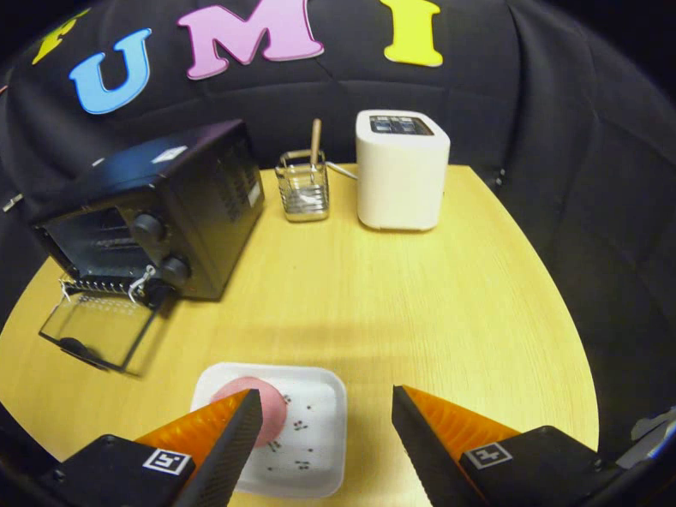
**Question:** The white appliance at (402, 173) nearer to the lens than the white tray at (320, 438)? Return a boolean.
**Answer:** False

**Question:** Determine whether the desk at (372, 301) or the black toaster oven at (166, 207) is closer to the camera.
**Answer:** The black toaster oven

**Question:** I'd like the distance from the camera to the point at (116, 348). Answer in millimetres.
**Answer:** 278 millimetres

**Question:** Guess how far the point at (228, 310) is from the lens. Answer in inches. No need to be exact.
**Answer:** 13 inches

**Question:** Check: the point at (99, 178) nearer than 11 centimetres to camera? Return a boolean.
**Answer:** False

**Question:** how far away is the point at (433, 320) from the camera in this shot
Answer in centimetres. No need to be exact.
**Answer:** 30 centimetres

